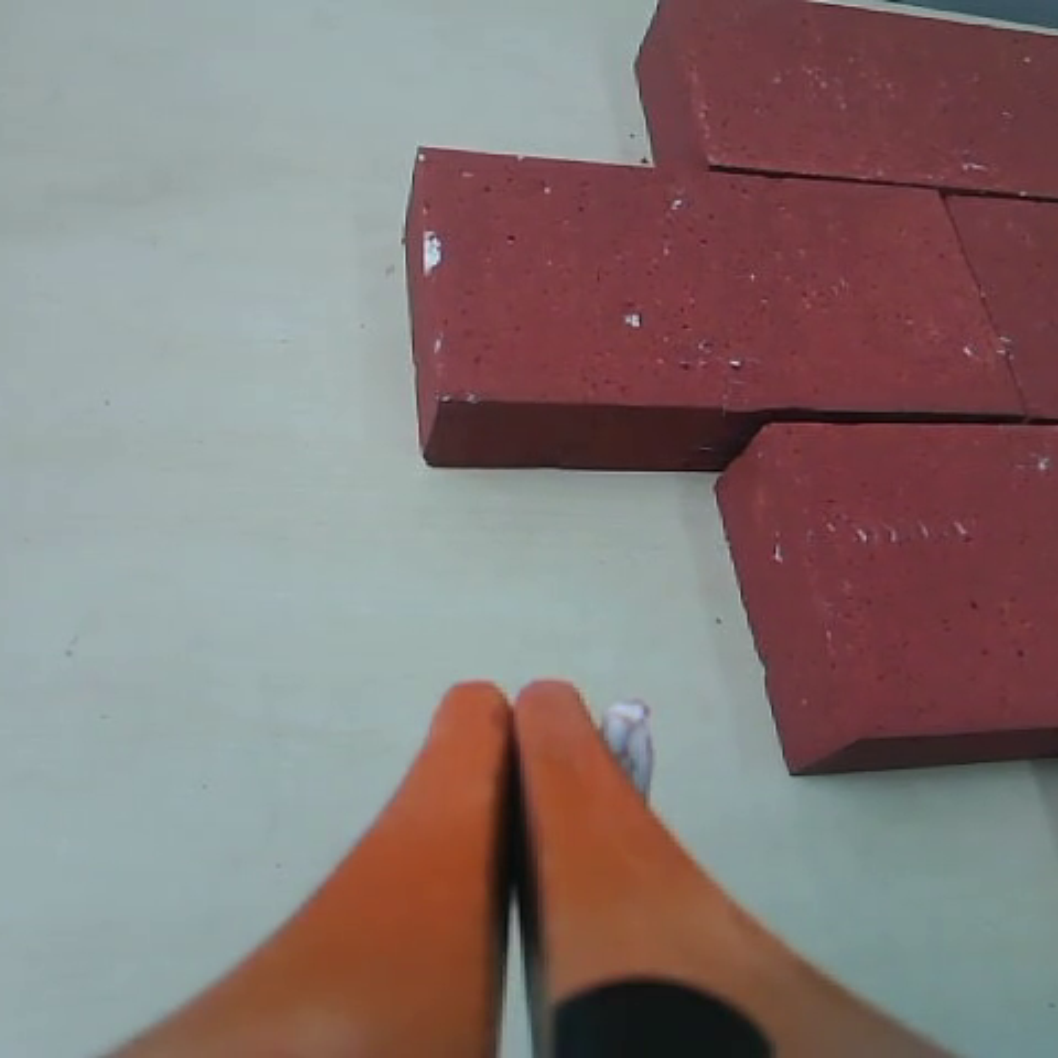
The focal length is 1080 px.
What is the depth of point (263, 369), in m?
0.425
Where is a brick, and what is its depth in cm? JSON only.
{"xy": [970, 594], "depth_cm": 38.6}
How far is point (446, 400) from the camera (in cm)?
38.0
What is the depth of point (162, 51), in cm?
49.4
